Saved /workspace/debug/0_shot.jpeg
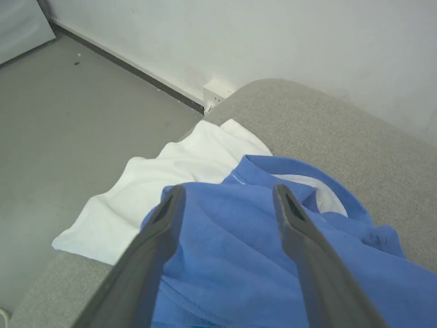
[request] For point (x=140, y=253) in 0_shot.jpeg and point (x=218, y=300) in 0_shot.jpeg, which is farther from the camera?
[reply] Depth comparison of point (x=140, y=253) in 0_shot.jpeg and point (x=218, y=300) in 0_shot.jpeg: the farther is point (x=218, y=300) in 0_shot.jpeg.
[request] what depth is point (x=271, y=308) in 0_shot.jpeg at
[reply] Point (x=271, y=308) in 0_shot.jpeg has a depth from the camera of 140 mm.
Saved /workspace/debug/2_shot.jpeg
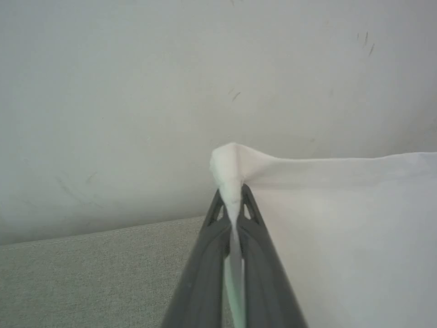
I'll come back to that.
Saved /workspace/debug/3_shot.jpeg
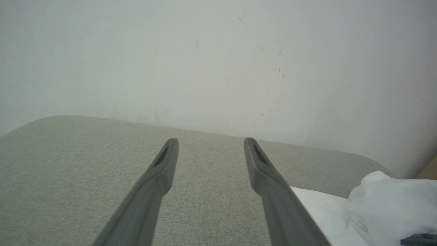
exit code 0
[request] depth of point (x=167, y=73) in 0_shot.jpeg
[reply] From the look of it, point (x=167, y=73) in 0_shot.jpeg is 904 mm from the camera.
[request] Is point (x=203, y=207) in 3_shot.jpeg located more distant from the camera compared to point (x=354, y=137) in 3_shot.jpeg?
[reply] nope
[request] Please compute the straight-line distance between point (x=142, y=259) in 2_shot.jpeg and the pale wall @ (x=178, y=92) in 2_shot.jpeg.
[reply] The distance separating point (x=142, y=259) in 2_shot.jpeg and the pale wall @ (x=178, y=92) in 2_shot.jpeg is roughly 198 mm.
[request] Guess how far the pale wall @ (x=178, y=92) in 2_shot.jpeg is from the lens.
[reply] The camera depth at the pale wall @ (x=178, y=92) in 2_shot.jpeg is 273 mm.
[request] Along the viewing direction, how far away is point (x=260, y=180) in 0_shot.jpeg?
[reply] Point (x=260, y=180) in 0_shot.jpeg appears at a camera distance of 204 mm.
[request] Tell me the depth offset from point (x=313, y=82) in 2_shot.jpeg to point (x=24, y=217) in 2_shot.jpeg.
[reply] Depth-wise, point (x=24, y=217) in 2_shot.jpeg exceeds point (x=313, y=82) in 2_shot.jpeg by 112 mm.
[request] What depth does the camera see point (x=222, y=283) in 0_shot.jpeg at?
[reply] The distance between the lens and point (x=222, y=283) in 0_shot.jpeg is 145 mm.
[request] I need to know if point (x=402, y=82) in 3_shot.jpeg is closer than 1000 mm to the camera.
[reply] yep
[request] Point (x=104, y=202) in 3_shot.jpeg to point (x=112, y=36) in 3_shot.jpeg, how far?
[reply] The estimated distance from point (x=112, y=36) in 3_shot.jpeg to point (x=104, y=202) in 3_shot.jpeg is 484 mm.
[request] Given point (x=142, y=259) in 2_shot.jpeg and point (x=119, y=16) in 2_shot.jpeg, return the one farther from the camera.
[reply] Of point (x=142, y=259) in 2_shot.jpeg and point (x=119, y=16) in 2_shot.jpeg, the more distant from the viewpoint is point (x=142, y=259) in 2_shot.jpeg.
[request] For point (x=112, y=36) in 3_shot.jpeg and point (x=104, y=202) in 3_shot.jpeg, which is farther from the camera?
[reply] Out of point (x=112, y=36) in 3_shot.jpeg and point (x=104, y=202) in 3_shot.jpeg, the one further from the camera is point (x=112, y=36) in 3_shot.jpeg.
